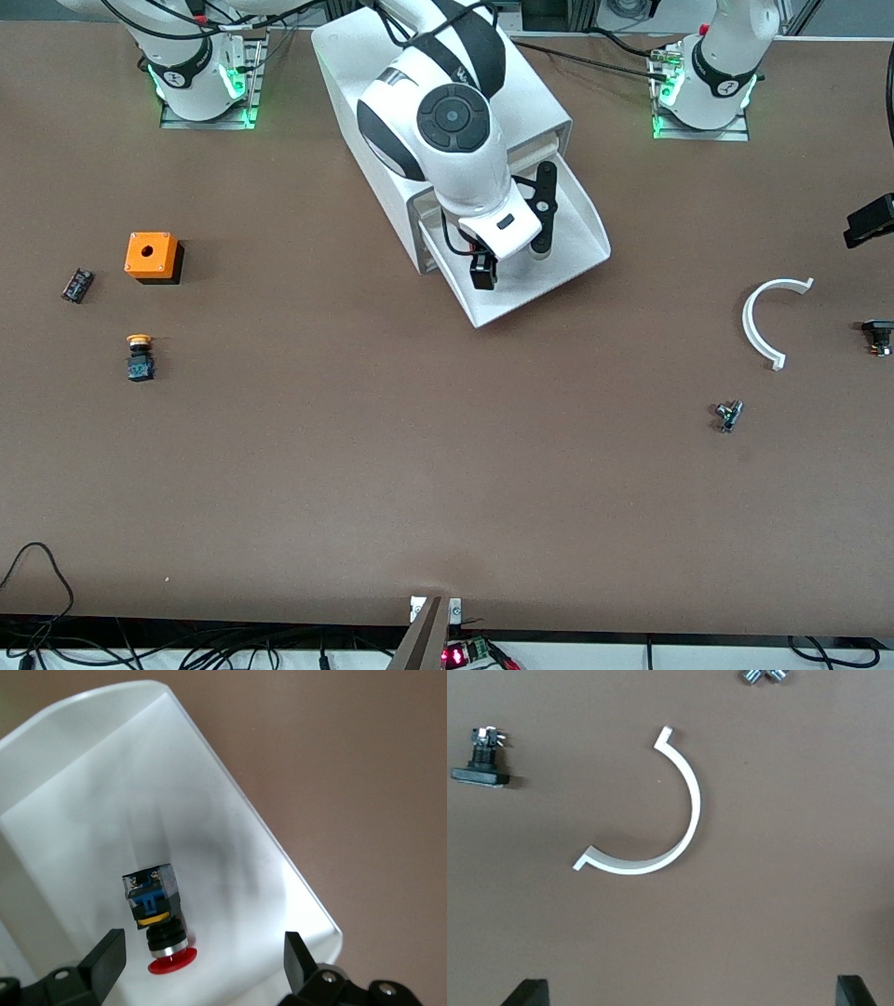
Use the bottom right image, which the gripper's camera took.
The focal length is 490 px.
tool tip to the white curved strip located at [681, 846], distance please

Approx. 0.398 m

